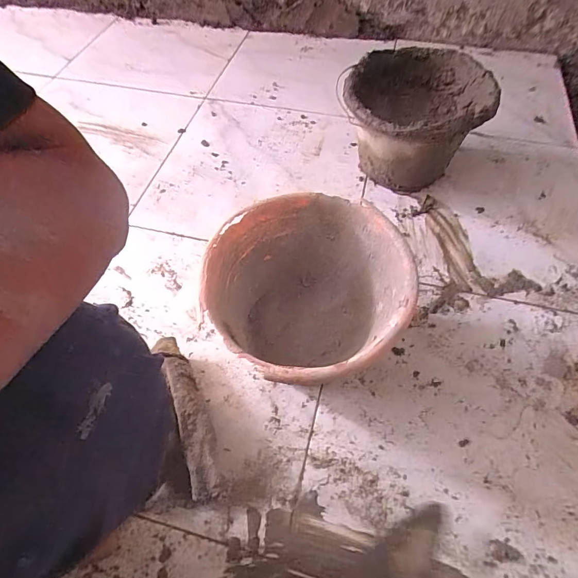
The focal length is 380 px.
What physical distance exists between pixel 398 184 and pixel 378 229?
0.252 metres

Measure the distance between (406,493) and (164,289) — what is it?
1.437ft

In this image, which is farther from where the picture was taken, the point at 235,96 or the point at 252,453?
the point at 235,96

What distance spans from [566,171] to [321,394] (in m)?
0.647

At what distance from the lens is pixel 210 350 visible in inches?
21.46

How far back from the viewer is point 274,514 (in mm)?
437

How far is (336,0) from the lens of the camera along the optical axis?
3.094 ft

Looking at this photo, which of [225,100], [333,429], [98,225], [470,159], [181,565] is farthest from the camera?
[225,100]

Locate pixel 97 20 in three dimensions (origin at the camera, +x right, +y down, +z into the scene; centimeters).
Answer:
(-56.2, -78.6, 112.2)

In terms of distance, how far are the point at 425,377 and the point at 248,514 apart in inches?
11.06

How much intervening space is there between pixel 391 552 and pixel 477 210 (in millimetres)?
549

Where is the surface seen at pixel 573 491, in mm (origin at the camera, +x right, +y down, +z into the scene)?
(327, 233, 441)

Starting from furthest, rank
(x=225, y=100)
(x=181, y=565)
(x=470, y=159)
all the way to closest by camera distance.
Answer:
1. (x=225, y=100)
2. (x=470, y=159)
3. (x=181, y=565)

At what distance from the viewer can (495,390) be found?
509 mm

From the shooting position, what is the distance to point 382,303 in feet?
1.556

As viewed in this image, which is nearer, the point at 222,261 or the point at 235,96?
the point at 222,261

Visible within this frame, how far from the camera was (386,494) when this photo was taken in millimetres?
445

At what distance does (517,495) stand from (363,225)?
364mm

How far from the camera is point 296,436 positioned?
48.1 centimetres

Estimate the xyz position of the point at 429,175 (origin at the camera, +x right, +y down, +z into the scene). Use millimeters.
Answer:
(246, -198, 670)

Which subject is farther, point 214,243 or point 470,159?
point 470,159

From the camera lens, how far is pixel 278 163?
0.756 meters

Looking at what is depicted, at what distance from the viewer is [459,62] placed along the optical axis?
647mm
